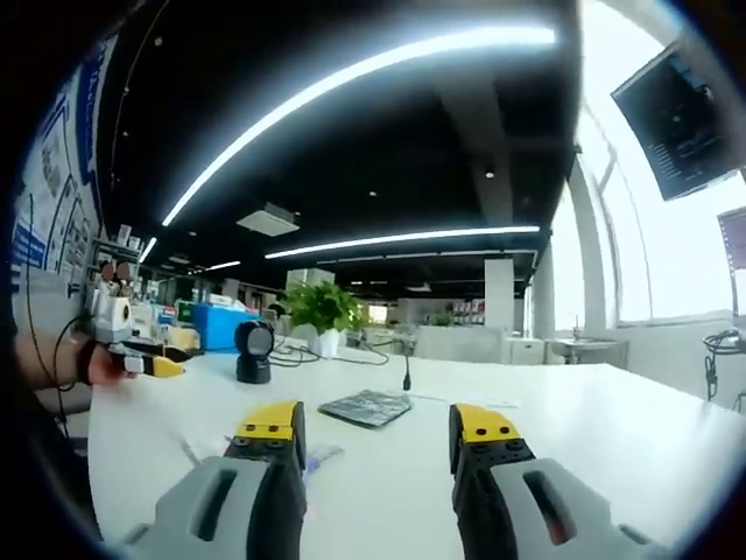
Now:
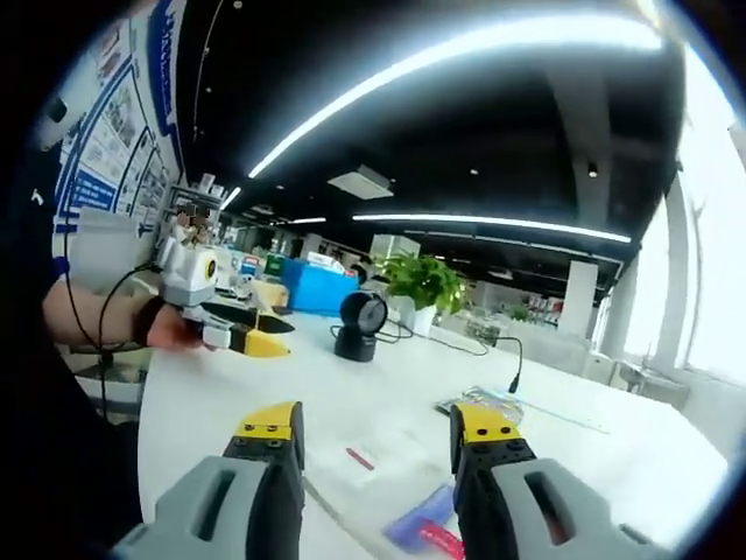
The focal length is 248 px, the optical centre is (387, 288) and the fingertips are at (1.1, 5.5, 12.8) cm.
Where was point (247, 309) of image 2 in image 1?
[156, 345]
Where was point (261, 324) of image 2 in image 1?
[168, 355]
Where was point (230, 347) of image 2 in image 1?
[144, 371]
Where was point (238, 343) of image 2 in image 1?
[148, 367]
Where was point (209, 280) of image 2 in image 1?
[126, 322]
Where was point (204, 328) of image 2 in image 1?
[125, 358]
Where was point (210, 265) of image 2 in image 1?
[124, 309]
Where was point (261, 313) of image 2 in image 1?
[167, 346]
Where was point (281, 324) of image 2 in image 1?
[184, 354]
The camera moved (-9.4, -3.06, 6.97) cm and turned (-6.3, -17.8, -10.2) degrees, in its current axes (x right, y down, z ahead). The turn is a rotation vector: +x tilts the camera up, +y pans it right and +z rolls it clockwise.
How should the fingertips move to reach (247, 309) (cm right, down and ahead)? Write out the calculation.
Match in image 1: (156, 345)
Lens distortion: too large to triangulate
Estimated depth ≈ 28.7 cm
Right of the camera ≈ -18.3 cm
Down from the camera ≈ 2.8 cm
Offset = (right, down, depth) − fingertips = (-18.3, 2.8, 28.7) − (1.1, 5.5, 12.8) = (-19.4, -2.7, 15.9) cm
Is that point where the fingertips would close? no
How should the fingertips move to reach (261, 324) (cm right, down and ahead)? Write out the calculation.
Match in image 1: (168, 355)
Lens distortion: too large to triangulate
Estimated depth ≈ 29.3 cm
Right of the camera ≈ -16.5 cm
Down from the camera ≈ 4.8 cm
Offset = (right, down, depth) − fingertips = (-16.5, 4.8, 29.3) − (1.1, 5.5, 12.8) = (-17.6, -0.7, 16.5) cm
Is that point where the fingertips would close? no
